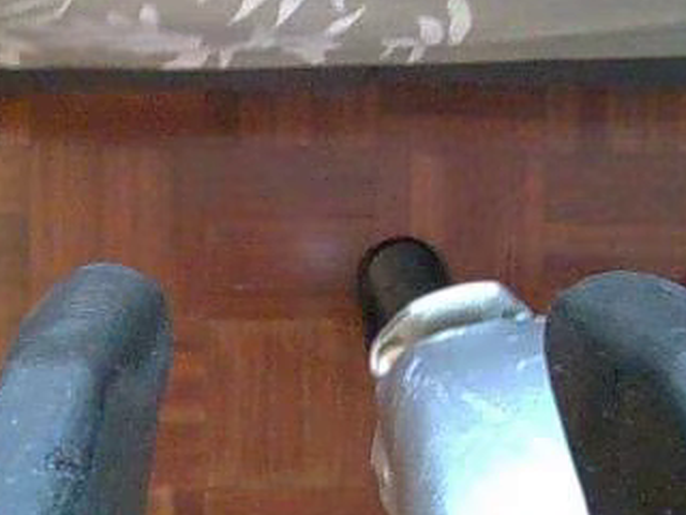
estimated depth of pixel (x=586, y=37) (m) = 0.381
estimated depth of pixel (x=13, y=466) (m) = 0.060
estimated depth of pixel (x=618, y=393) (m) = 0.086
estimated depth of pixel (x=597, y=144) (m) = 0.668
estimated depth of pixel (x=314, y=419) (m) = 0.674
estimated depth of pixel (x=384, y=241) (m) = 0.656
